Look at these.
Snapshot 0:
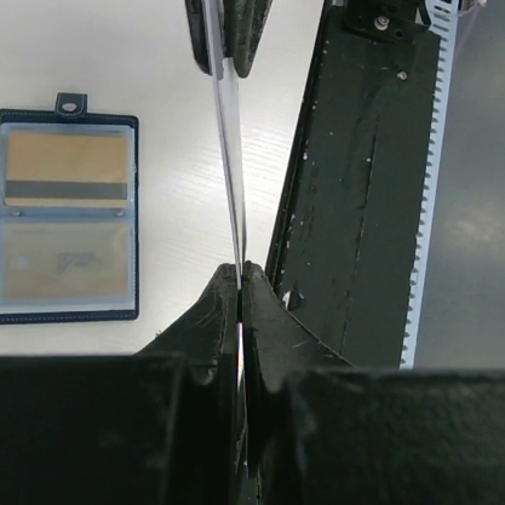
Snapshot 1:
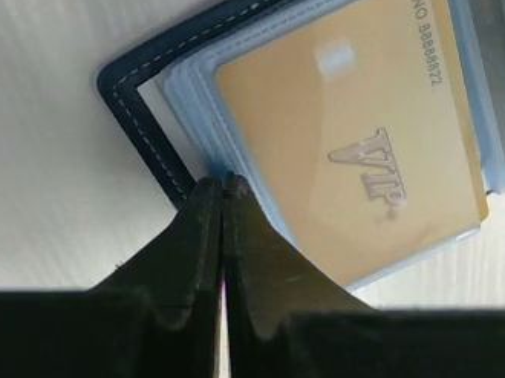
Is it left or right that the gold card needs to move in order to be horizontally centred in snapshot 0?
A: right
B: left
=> A
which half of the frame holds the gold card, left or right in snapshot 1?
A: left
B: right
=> B
